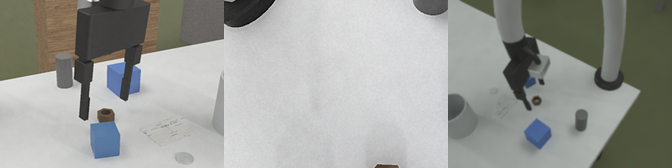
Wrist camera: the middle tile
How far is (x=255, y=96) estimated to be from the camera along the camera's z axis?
200 millimetres

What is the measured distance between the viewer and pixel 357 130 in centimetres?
16.5

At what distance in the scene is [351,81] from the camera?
17.4 centimetres

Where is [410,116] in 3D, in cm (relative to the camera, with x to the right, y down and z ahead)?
(5.3, 2.3, 15.6)

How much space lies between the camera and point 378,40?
17.5cm

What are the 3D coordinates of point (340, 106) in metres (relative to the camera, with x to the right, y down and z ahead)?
(0.003, 0.017, 0.173)

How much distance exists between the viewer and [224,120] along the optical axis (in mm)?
208

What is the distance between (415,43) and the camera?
16.5 cm

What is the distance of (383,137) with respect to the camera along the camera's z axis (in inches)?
6.25

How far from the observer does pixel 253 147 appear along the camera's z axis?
0.628 ft

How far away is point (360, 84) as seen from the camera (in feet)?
0.563
